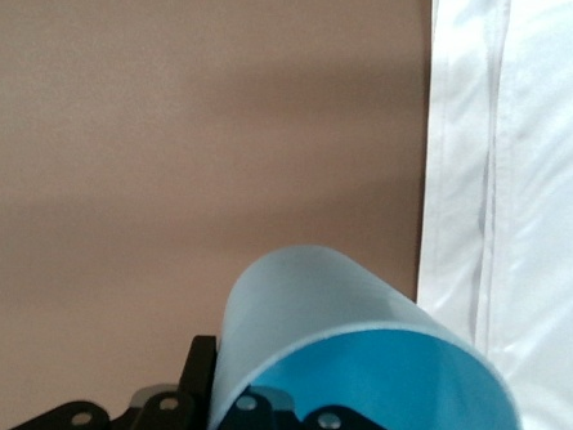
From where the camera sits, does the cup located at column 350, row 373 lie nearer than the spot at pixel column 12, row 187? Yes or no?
Yes
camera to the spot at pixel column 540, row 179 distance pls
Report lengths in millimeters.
346 mm
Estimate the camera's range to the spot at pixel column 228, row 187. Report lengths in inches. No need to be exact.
13 in
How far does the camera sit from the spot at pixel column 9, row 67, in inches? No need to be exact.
12 in
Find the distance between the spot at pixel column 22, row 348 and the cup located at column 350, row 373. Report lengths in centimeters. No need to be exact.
26 cm
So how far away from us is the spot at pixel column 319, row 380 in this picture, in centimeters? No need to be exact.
21 cm
